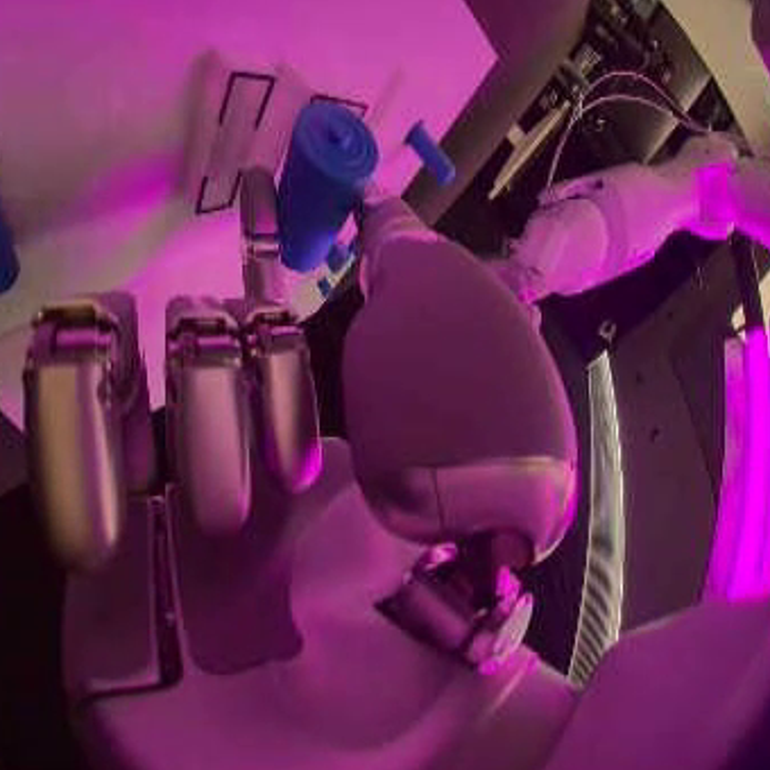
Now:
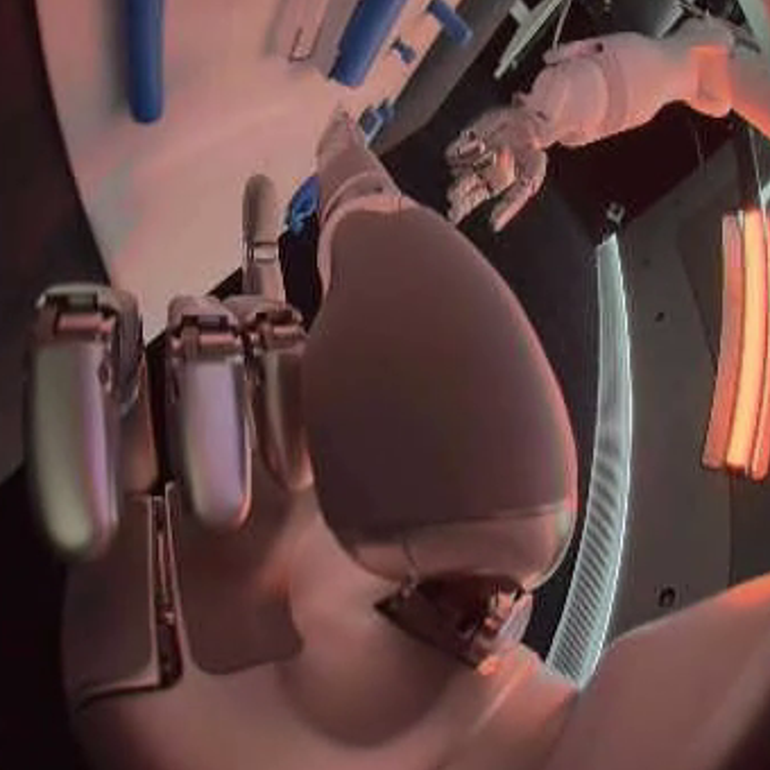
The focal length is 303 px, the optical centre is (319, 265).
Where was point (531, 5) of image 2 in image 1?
[526, 129]
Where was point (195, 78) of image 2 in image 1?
[75, 228]
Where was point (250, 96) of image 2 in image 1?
[160, 244]
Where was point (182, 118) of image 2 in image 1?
[67, 269]
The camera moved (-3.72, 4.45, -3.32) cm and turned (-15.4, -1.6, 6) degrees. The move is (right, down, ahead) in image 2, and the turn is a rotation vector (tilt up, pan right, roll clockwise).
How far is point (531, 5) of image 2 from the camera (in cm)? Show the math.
Match in image 1: (526, 129)
Lens distortion: too large to triangulate
Depth ~ 111.0 cm
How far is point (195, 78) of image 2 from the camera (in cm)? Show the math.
Match in image 1: (75, 228)
Lens distortion: too large to triangulate
Depth ~ 12.8 cm
